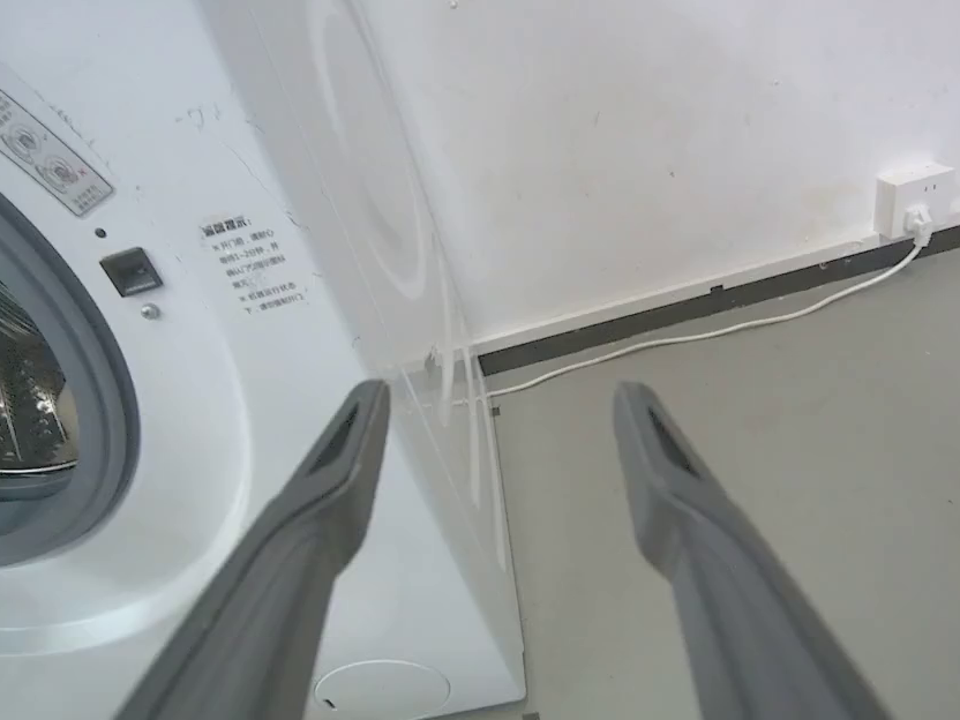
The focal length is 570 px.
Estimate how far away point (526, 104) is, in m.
0.734
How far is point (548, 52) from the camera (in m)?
0.702
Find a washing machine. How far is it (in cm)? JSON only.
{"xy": [89, 205], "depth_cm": 25.9}
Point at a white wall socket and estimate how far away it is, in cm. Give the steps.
Pixel: (915, 186)
Edge pixels: (875, 210), (953, 191)
Size in the image = √((953 − 875)² + (210 − 191)²) = 80 px
True size ≈ 11.0 cm
Depth = focal length × true size ÷ size in the image = 570 × 11.0 ÷ 80 = 78.4 cm
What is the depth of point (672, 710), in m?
0.488
